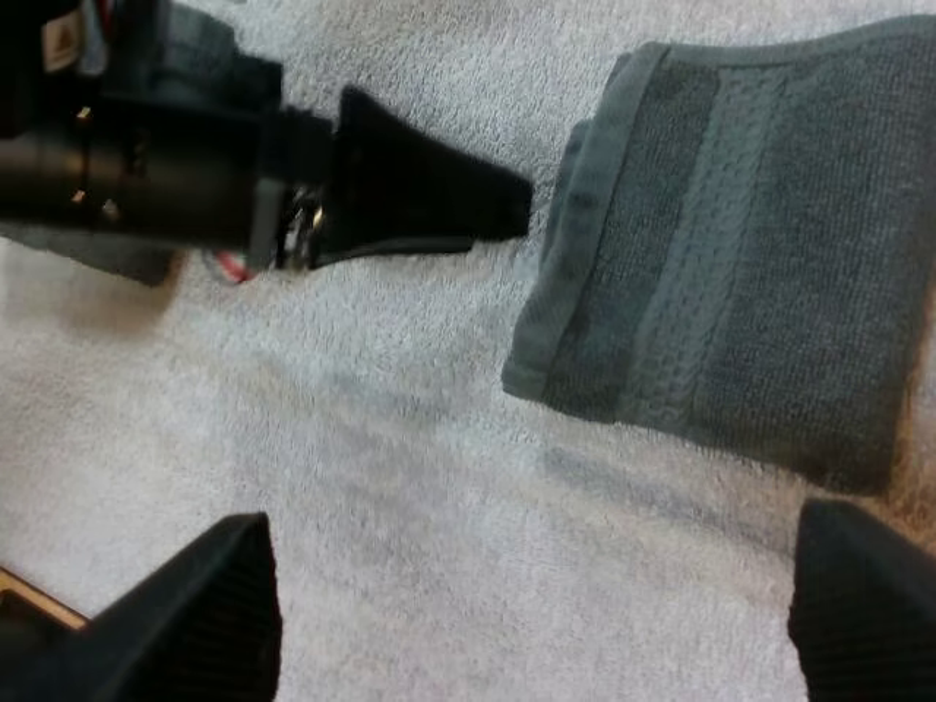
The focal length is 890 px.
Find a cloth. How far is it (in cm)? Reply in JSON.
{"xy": [729, 296], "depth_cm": 30.2}
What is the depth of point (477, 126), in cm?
41.5
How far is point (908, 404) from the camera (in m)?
0.30
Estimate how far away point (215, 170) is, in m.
0.28
